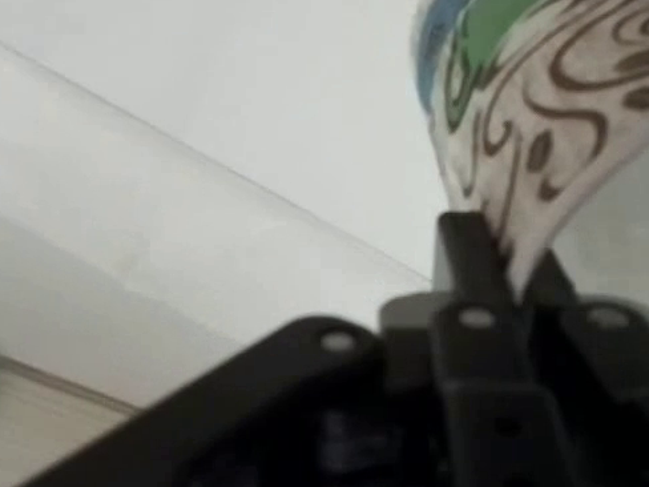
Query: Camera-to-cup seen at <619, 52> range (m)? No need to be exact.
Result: 0.15 m.
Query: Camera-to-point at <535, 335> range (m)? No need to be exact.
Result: 0.14 m.
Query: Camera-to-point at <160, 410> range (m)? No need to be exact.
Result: 0.11 m.
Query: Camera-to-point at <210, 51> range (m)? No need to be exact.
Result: 0.36 m.
